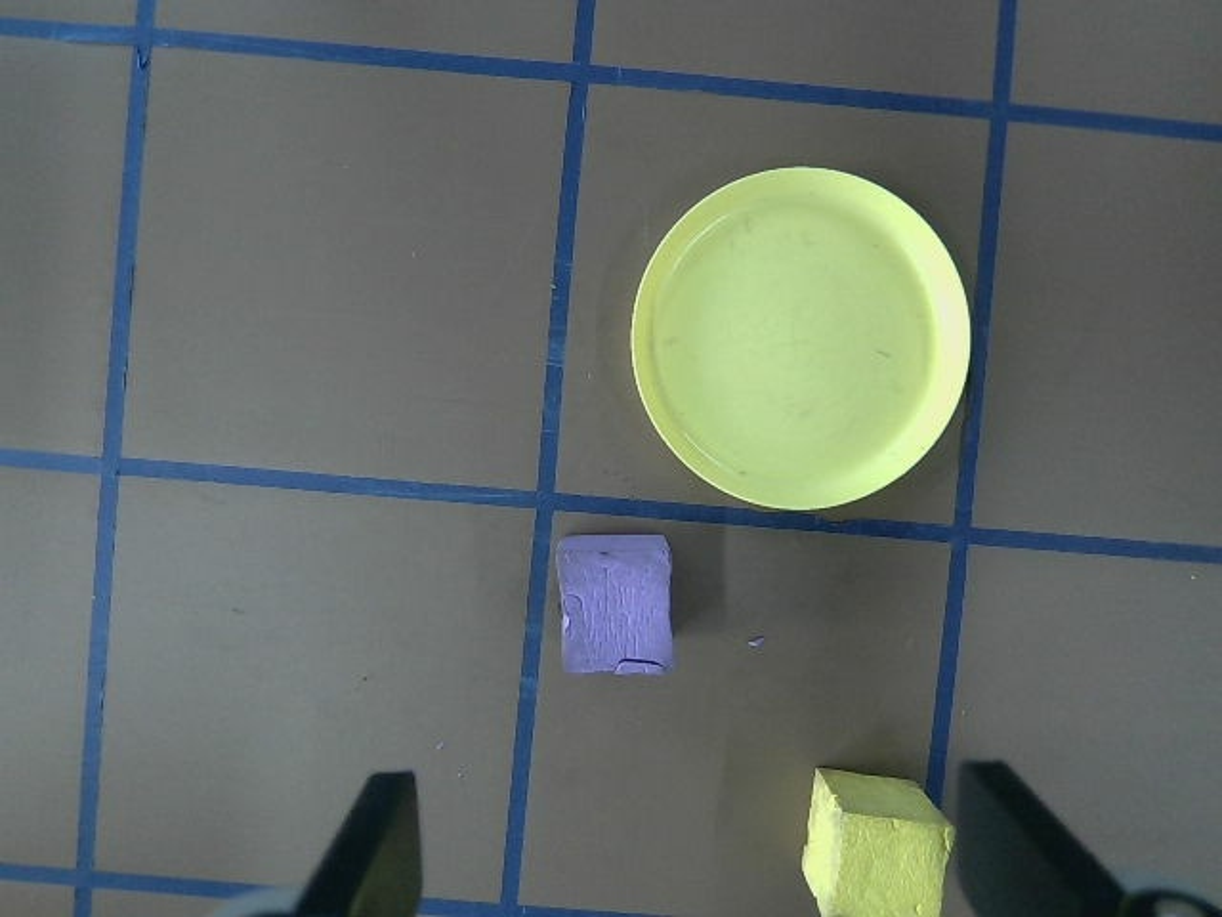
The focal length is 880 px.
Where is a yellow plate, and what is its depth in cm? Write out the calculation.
Location: (802, 342)
Opposite edges: (679, 460), (921, 218)
Size in the image = sqrt((921 - 679)**2 + (460 - 218)**2) = 342 px
Actual size ~ 18.9 cm
Depth = focal length * actual size / size in the image = 880 * 18.9 / 342 = 48.6 cm
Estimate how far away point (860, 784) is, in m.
0.492
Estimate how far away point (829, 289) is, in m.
0.498
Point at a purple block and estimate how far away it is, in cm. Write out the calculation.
Location: (615, 604)
Opposite edges: (614, 535), (614, 673)
Size in the image = 673 - 535 = 138 px
Actual size ~ 7.5 cm
Depth = focal length * actual size / size in the image = 880 * 7.5 / 138 = 47.8 cm
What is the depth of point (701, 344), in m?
0.497
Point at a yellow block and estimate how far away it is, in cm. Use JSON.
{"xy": [875, 841], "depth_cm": 45.0}
